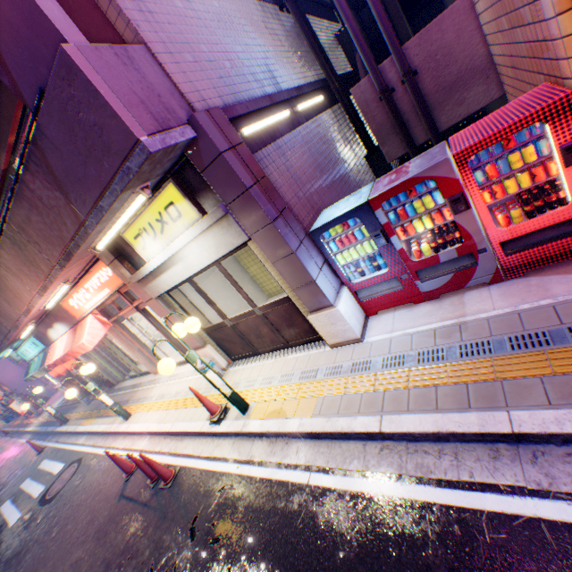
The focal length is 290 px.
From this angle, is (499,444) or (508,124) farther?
(508,124)

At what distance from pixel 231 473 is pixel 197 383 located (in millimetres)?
3598

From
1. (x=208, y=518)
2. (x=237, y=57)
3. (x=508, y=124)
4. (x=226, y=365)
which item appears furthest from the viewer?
(x=226, y=365)

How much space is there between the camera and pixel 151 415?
8.32 metres

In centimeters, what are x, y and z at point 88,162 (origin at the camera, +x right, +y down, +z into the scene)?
(-256, -161, 371)

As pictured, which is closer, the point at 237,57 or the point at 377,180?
the point at 377,180

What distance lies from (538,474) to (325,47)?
507 inches

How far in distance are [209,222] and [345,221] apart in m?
2.19

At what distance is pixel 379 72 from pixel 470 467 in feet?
24.7

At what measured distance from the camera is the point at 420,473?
3141 mm

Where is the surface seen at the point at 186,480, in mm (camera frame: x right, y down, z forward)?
(-1903, 3712, 5461)

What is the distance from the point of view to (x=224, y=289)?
28.2 ft

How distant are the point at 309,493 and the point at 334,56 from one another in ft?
44.5

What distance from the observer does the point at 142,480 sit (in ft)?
20.9

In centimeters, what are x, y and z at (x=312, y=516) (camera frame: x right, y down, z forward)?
(32, 282, 350)

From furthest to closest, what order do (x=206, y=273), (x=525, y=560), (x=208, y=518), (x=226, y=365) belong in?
1. (x=206, y=273)
2. (x=226, y=365)
3. (x=208, y=518)
4. (x=525, y=560)

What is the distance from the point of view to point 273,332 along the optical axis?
20.6 ft

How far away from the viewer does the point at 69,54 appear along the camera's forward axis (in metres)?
2.92

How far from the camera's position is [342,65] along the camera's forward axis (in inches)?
448

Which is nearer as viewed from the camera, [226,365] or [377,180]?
[377,180]

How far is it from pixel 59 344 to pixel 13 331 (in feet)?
5.99

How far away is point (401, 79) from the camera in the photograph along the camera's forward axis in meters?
6.65

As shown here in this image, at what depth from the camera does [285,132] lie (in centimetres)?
581
